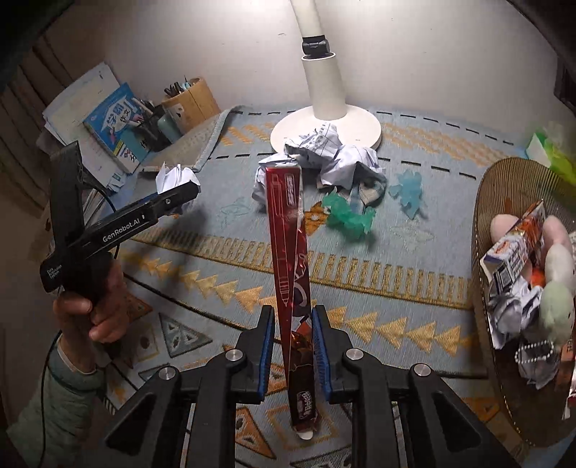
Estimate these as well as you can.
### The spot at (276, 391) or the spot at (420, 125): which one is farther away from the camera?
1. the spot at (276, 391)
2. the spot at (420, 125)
2

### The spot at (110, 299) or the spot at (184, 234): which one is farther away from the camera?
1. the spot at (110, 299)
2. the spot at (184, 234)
2

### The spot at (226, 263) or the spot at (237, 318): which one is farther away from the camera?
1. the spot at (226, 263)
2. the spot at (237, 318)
1

